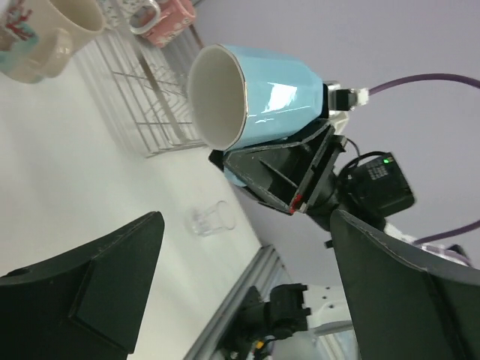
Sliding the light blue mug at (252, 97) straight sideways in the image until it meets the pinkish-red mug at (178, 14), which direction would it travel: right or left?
left
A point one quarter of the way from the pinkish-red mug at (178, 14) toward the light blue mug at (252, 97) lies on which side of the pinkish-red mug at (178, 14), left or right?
right
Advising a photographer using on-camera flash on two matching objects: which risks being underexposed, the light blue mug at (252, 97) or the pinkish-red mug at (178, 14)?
the pinkish-red mug
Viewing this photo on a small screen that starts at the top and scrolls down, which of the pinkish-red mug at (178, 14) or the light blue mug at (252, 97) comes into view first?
the pinkish-red mug
